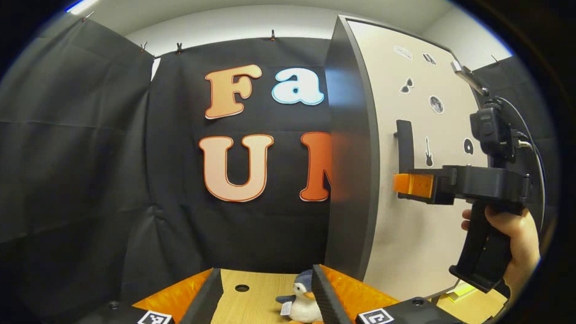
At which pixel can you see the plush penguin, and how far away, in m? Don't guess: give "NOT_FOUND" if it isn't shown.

<302, 309>, 0.39 metres

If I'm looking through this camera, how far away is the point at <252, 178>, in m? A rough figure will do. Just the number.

0.78

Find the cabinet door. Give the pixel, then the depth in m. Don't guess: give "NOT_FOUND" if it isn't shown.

<417, 161>, 0.31 metres

